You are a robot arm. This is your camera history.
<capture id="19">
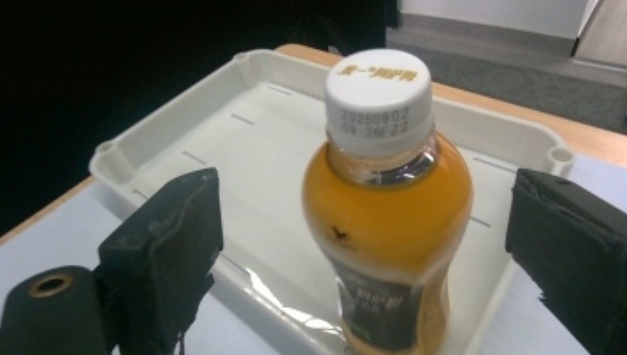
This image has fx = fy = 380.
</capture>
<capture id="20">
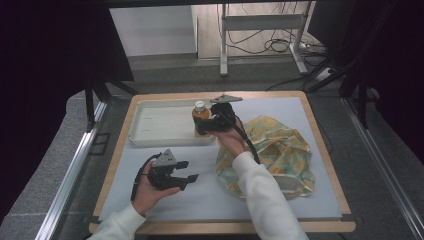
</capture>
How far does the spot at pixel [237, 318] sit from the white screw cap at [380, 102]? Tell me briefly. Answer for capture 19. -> My estimate is 7.7 inches.
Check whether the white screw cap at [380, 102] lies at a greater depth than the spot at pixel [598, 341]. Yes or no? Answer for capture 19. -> yes
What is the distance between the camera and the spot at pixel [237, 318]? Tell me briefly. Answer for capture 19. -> It's roughly 9.6 inches from the lens.
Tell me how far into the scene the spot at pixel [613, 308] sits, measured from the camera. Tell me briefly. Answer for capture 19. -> 2.5 inches.
